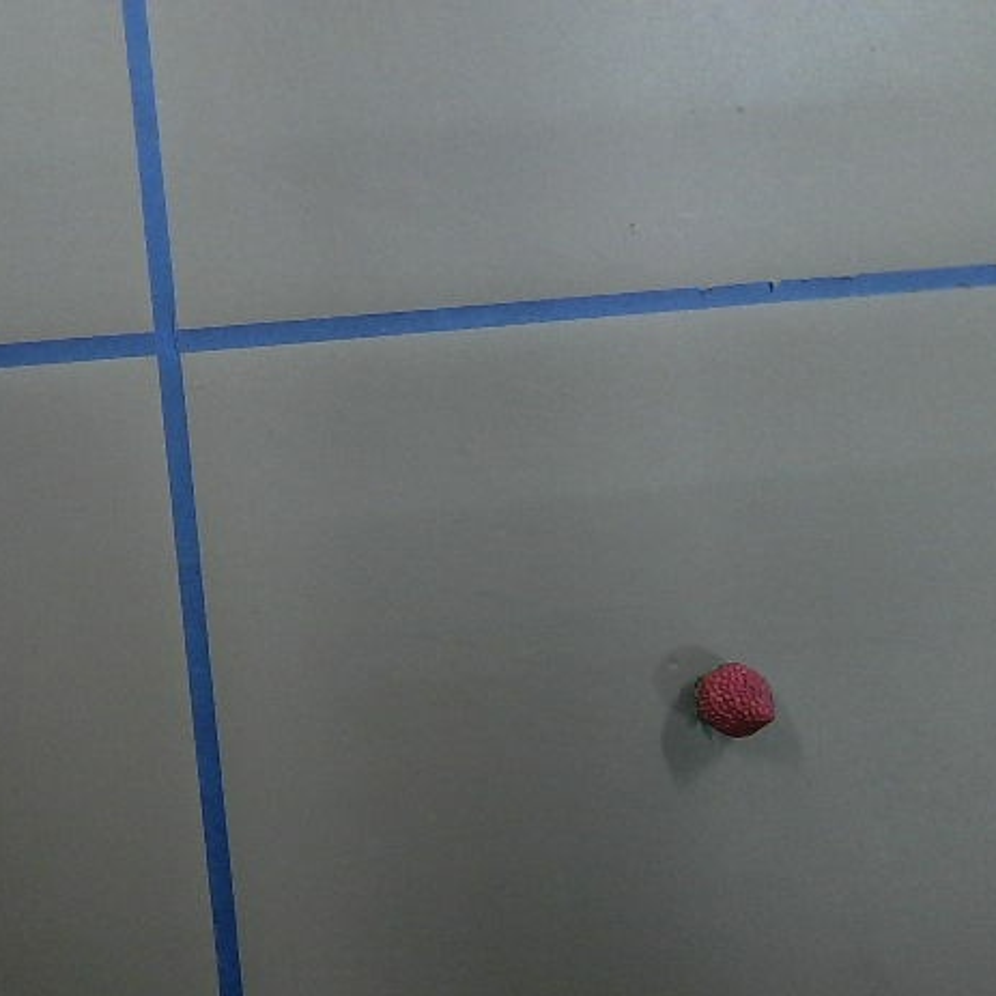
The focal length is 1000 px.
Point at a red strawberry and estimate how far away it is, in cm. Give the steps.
Location: (734, 693)
Edge pixels: (700, 717), (767, 684)
Size in pixels = sqrt((767 - 700)^2 + (717 - 684)^2) = 75 px
Physical size ≈ 3.1 cm
Distance from the camera = focal length * physical size / size in pixels = 1000 * 3.1 / 75 = 41.3 cm
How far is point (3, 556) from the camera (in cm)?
42.2
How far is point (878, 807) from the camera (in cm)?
44.7
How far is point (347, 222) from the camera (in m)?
0.431
